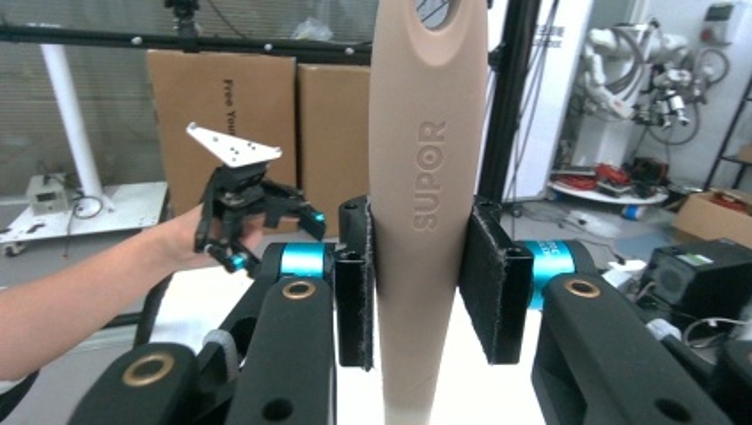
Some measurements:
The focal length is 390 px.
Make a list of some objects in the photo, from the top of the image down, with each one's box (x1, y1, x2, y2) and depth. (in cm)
clear plastic bag: [291, 18, 333, 41]; 212.1 cm
brown cardboard box: [147, 51, 296, 214]; 178.7 cm
brown cardboard box: [298, 66, 371, 237]; 186.0 cm
brown cardboard box: [674, 191, 752, 248]; 216.9 cm
black power supply box: [640, 239, 752, 319]; 134.7 cm

